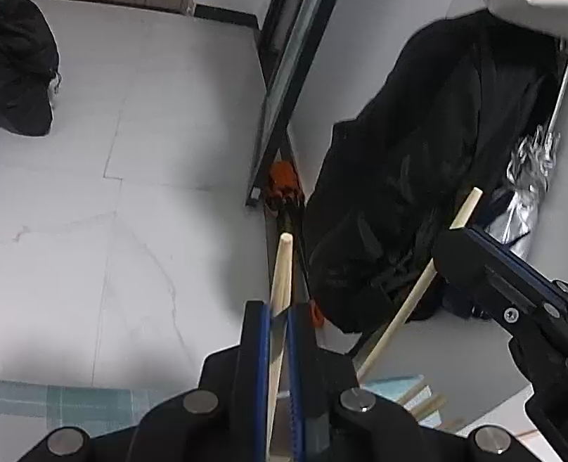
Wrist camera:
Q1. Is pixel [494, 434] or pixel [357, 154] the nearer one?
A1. Pixel [494, 434] is the nearer one.

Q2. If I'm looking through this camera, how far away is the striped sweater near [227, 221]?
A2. I can't see the striped sweater here.

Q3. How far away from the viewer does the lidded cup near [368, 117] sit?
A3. I don't see a lidded cup.

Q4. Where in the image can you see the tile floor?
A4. [79, 266]

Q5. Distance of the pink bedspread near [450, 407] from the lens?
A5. I can't find the pink bedspread in this picture.

